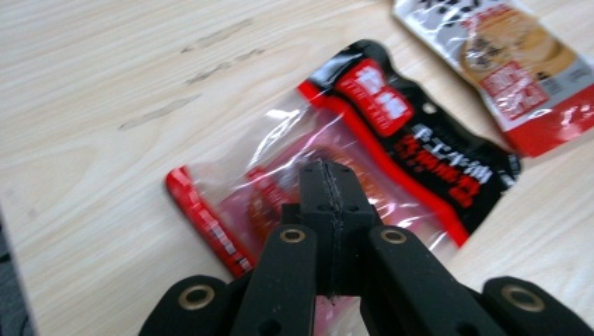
Range to point [327, 107]? Tell me briefly.
Answer: 166 millimetres from the camera.
What's the camera's distance to point [590, 153]? Tell me briefly.
Answer: About 176 millimetres.
Give the depth of point [234, 147] relative to the camera. Tell me briefly.
Answer: I'd say 168 millimetres.
Depth to point [506, 191], please. Tell me briefly.
Answer: About 151 millimetres from the camera.
the depth at point [353, 119]? Tell me briefly.
Answer: It's 161 millimetres away.
